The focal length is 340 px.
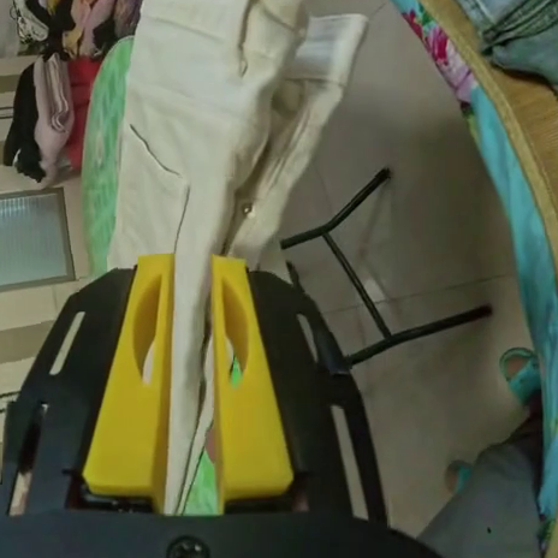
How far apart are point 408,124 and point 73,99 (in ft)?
5.09

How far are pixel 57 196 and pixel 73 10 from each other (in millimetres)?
1059

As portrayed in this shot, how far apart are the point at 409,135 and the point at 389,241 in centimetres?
42.9

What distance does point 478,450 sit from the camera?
1129 mm

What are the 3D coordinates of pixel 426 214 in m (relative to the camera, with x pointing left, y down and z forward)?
(-0.578, -0.249, 1.269)

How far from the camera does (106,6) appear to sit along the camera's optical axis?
3.966ft

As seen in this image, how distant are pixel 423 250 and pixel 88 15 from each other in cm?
191.9

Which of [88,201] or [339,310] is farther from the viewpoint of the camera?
[339,310]

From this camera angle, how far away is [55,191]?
1602mm

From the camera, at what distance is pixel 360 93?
135.0cm

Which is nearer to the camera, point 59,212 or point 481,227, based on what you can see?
point 481,227

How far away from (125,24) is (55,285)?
1.43m

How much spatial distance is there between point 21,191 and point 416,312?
2.08m

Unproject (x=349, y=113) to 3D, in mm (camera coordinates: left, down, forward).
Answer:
(-335, -717, 1405)

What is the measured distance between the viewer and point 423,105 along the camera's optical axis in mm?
1176

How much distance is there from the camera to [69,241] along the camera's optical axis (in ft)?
5.24

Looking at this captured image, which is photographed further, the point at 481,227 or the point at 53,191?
the point at 53,191

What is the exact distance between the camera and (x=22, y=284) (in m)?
1.41

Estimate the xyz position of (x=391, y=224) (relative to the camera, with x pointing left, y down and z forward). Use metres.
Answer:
(-0.468, -0.224, 1.376)

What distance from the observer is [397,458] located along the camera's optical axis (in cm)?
134.4

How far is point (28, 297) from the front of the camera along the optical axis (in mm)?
1403
